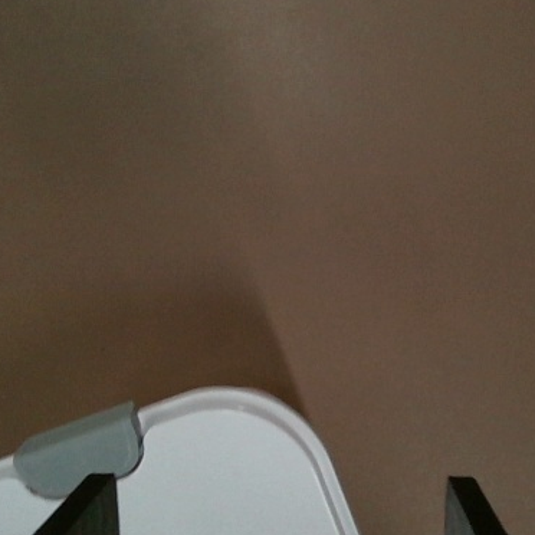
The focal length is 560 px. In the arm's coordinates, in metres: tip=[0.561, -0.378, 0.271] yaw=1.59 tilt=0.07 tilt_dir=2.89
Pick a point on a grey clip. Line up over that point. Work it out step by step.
Grey clip: at (102, 443)
Where the gripper would land: (293, 408)
Error right in the image ≈ -0.095 m
Error up in the image ≈ -0.013 m
Image right, in the arm's axes = (cos(yaw), sin(yaw)) = (cos(1.59), sin(1.59)) = (-0.019, 1.000)
Image up, in the arm's axes = (-sin(yaw), cos(yaw)) = (-1.000, -0.019)
Move = error right × image right + error up × image up = -0.095 × (-0.019, 1.000) + (-0.013) × (-1.000, -0.019) = (0.015, -0.095) m
New position = tip + move = (0.561, -0.378) + (0.015, -0.095) = (0.576, -0.473) m
Length of the move = √(0.015² + (-0.095)²) = 0.096 m
Lined up before moving (within 0.02 m)? 0.096 ≥ 0.02, so no
